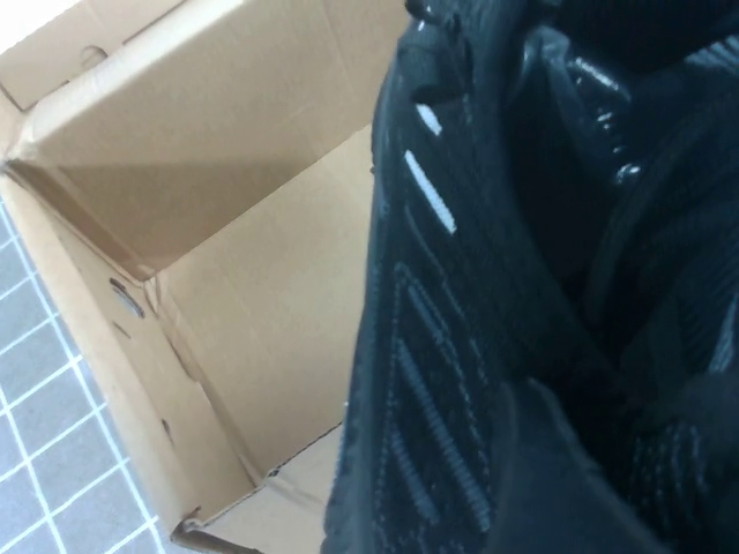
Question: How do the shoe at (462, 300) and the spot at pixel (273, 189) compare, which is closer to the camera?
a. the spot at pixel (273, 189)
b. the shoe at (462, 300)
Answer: b. the shoe at (462, 300)

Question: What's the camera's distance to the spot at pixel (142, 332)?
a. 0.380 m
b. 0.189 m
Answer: a. 0.380 m

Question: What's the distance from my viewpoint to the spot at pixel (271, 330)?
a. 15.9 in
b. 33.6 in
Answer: a. 15.9 in

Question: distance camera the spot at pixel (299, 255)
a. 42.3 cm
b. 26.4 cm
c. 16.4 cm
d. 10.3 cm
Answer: a. 42.3 cm

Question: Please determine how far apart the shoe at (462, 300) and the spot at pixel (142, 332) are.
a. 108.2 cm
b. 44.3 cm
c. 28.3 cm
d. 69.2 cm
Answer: c. 28.3 cm

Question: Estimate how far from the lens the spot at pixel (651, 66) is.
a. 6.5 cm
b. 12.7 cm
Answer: b. 12.7 cm

